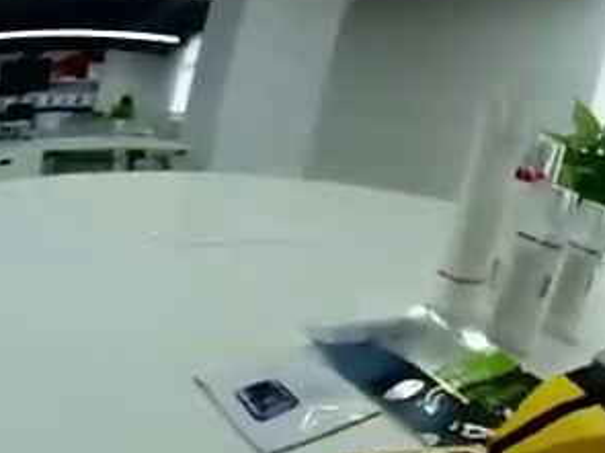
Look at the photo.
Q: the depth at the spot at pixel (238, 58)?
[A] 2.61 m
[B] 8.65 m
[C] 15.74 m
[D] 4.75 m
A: A
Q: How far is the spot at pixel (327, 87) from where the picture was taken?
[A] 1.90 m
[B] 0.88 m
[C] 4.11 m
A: C
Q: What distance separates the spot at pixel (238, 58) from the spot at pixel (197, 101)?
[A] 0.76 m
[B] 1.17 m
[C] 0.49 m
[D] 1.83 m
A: C
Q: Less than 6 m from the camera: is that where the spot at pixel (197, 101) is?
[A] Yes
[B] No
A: A
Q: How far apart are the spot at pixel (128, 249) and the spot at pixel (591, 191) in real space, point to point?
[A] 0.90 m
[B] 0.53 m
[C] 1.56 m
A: A
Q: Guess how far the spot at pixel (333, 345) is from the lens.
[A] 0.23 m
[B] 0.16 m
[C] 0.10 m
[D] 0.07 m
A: A
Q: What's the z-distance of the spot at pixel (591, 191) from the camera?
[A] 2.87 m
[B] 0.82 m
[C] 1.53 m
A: B
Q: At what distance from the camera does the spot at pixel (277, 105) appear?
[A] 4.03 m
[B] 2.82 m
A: B
